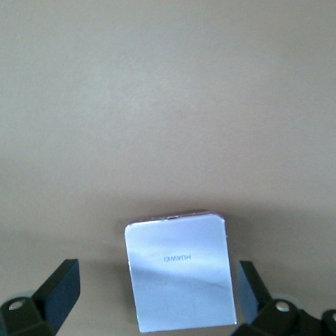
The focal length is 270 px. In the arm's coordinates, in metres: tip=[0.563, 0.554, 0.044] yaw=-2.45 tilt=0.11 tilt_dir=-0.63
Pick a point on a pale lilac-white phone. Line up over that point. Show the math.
Pale lilac-white phone: pixel (180, 281)
Spot straight below the gripper: (163, 257)
Offset right in the image ≈ 0.012 m
Offset up in the image ≈ -0.017 m
Image right, in the arm's axes = (cos(yaw), sin(yaw)) = (cos(-2.45), sin(-2.45)) = (-0.770, -0.638)
Image up, in the arm's axes = (-sin(yaw), cos(yaw)) = (0.638, -0.770)
Move = offset right · image right + offset up · image up = 0.012 · (-0.770, -0.638) + (-0.017) · (0.638, -0.770) = (-0.020, 0.005) m
Goal = tip + move = (0.563, 0.554) + (-0.020, 0.005) = (0.543, 0.559) m
Length of the move = √((-0.020)² + 0.005²) = 0.021 m
Lined up to begin with (within 0.02 m)? 0.021 ≥ 0.02, so no
